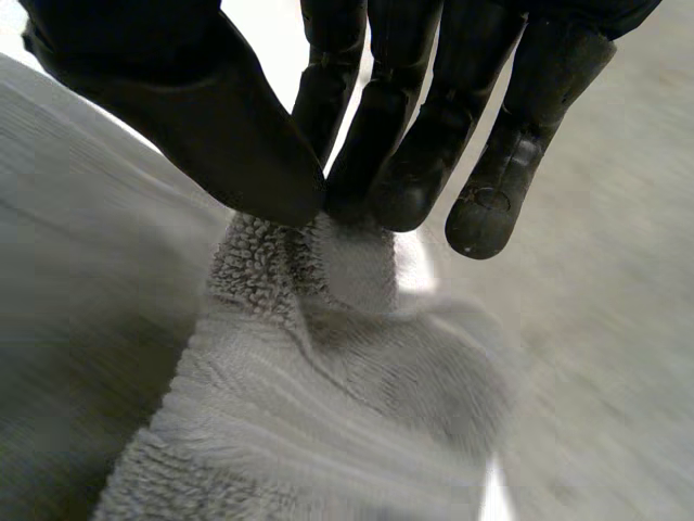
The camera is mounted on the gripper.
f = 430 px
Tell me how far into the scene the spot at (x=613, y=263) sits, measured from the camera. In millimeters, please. 566 millimetres
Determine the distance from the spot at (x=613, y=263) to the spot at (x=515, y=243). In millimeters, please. 130 millimetres
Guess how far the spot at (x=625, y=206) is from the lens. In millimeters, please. 573 millimetres
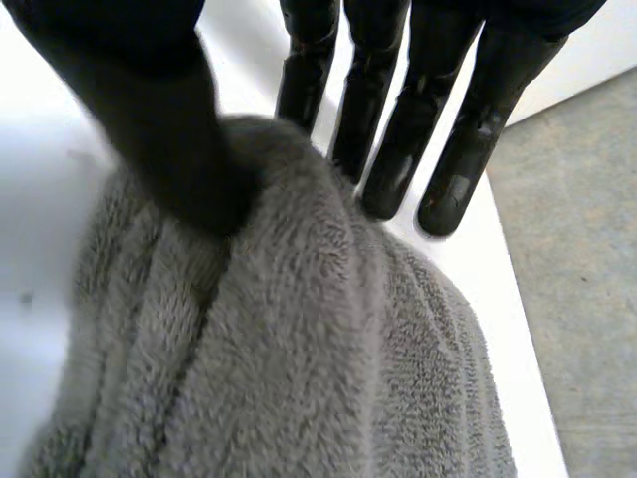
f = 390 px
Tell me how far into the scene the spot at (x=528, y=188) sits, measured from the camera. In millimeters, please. 744 millimetres
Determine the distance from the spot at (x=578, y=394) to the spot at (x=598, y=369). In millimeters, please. 46 millimetres
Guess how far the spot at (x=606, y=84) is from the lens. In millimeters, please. 727 millimetres
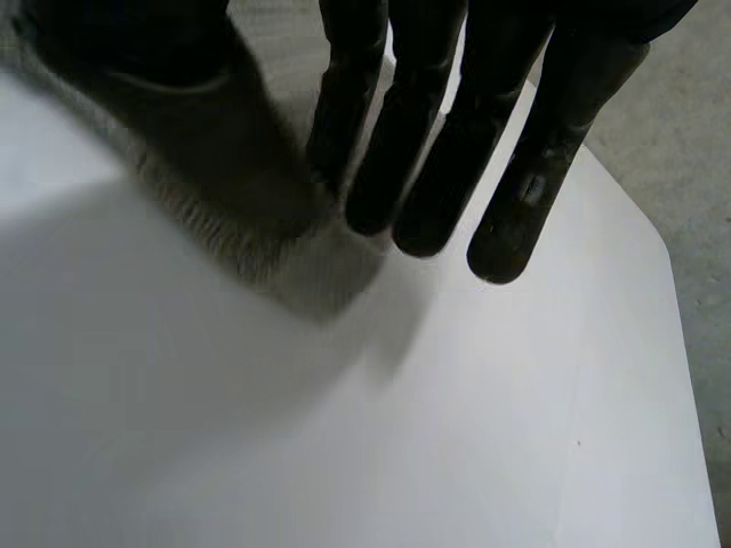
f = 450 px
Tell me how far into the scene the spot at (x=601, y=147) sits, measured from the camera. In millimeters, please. 576 millimetres
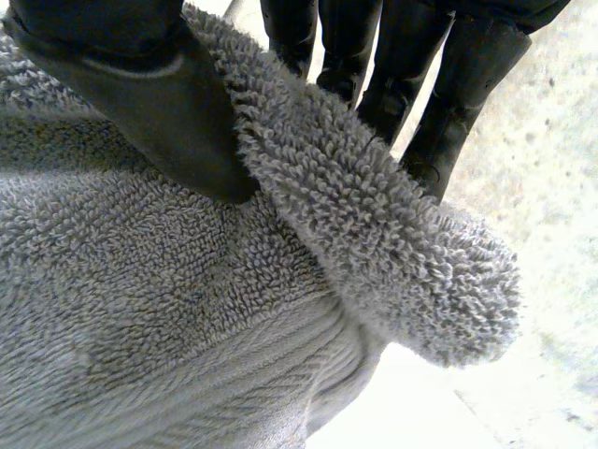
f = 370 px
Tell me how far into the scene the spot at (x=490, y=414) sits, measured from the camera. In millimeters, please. 542 millimetres
